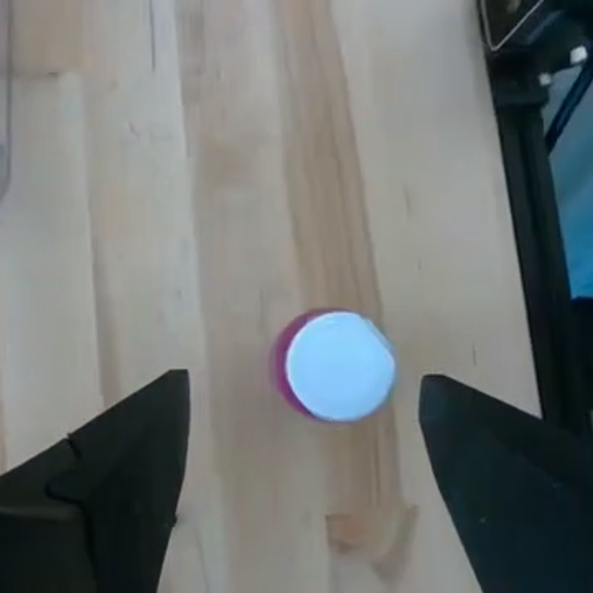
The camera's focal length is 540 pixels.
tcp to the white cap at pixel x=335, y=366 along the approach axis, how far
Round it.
Around 2 cm.
